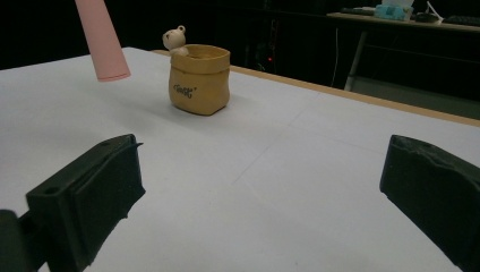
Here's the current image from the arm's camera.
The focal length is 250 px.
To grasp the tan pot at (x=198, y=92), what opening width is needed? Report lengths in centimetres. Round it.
8 centimetres

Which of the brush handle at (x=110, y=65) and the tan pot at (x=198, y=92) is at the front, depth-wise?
the brush handle

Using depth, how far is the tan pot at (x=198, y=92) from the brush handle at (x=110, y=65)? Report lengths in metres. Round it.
0.11 metres

